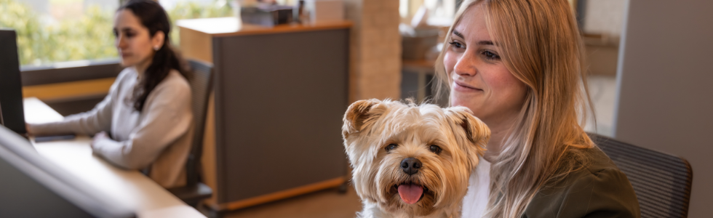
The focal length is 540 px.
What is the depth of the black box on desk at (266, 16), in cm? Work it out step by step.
Opposite edges: (240, 15), (292, 15)
Physical span ≈ 28.6 cm
Span in the image = 292 − 240 = 52 px
Distance from the camera = focal length × physical span ÷ span in the image = 540 × 28.6 ÷ 52 = 297.0 cm
